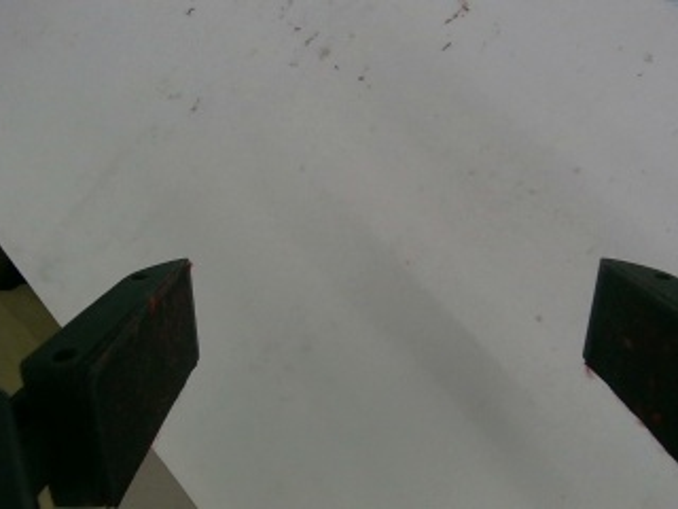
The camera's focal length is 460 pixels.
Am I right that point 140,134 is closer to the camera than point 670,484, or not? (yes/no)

no

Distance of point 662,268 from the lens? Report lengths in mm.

approximately 199 mm

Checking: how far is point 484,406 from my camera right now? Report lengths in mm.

approximately 204 mm

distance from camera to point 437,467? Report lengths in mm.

approximately 205 mm

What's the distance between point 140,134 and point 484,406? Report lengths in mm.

approximately 223 mm

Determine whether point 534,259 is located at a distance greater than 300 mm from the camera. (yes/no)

no

